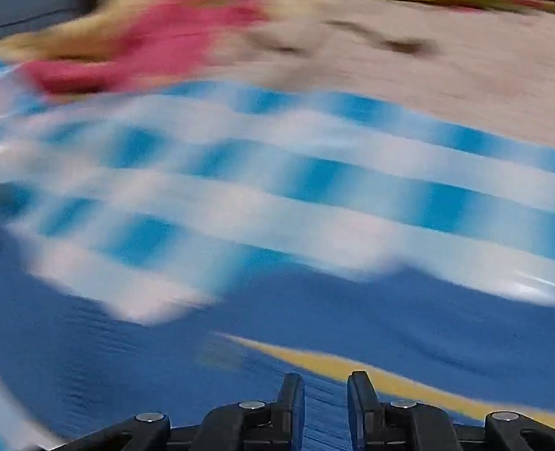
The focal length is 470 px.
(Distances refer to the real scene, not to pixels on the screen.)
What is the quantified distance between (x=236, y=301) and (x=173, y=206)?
145 millimetres

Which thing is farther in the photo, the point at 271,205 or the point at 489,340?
the point at 271,205

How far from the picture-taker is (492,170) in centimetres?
37.7

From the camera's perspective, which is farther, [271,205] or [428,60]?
[428,60]

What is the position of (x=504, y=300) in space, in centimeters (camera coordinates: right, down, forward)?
(14.4, 4.6, 27.0)

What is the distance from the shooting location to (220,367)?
10.30 inches

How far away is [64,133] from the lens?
523 millimetres

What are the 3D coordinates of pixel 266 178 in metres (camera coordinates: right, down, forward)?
(-0.010, -0.041, 0.413)

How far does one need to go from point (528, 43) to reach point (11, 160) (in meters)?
0.700

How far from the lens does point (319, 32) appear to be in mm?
624

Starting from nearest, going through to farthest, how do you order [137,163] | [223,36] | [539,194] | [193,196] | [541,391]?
[541,391] → [539,194] → [193,196] → [137,163] → [223,36]

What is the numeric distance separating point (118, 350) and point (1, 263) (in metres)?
0.184

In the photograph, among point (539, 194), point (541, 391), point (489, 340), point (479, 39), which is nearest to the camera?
point (541, 391)

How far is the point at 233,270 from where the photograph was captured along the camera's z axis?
13.48 inches

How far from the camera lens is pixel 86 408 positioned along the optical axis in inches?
9.78

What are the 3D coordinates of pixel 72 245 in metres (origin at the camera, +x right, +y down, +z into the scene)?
(-0.184, 0.014, 0.390)

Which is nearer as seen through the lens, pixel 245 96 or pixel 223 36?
pixel 245 96

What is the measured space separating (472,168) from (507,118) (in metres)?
0.118

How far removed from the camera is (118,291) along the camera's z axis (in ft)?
1.110

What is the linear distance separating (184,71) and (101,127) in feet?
0.821

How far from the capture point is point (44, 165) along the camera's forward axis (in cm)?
49.9

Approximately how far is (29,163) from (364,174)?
1.267ft

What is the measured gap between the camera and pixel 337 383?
238mm
